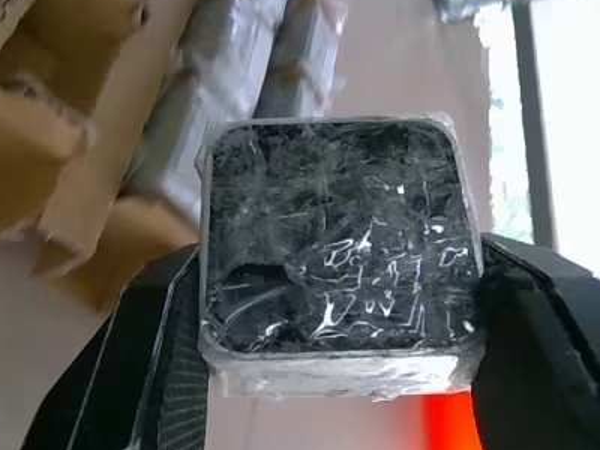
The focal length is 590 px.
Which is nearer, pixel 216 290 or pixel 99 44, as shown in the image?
pixel 216 290

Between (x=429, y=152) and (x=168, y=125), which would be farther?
(x=168, y=125)

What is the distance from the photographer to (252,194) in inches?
3.71

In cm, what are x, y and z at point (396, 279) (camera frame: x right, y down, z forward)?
(1.4, 0.8, 8.8)

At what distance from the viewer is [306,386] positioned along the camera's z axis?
0.091m

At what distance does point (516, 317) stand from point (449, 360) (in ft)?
0.046

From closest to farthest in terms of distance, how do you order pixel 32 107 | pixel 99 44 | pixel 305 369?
pixel 305 369, pixel 32 107, pixel 99 44

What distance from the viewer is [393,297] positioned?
8.7cm

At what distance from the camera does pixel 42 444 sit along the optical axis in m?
0.061

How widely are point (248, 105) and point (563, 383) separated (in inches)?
6.79

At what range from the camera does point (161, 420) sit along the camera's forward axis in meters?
0.063

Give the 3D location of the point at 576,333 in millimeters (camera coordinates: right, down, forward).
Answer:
(32, 12, 69)

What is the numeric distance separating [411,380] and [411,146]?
0.038m

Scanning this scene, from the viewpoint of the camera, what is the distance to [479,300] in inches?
3.45

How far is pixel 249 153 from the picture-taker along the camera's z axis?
0.322 feet

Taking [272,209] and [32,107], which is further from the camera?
[32,107]

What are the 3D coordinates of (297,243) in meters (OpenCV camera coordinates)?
(0.000, 0.003, 0.090)

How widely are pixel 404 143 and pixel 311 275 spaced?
0.096 feet

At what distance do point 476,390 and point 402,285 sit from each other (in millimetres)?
20

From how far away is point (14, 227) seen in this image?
13.7 centimetres

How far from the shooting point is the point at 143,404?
0.206ft

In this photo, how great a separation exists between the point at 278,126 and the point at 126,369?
0.051 m

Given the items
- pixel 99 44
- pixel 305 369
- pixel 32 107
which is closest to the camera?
pixel 305 369
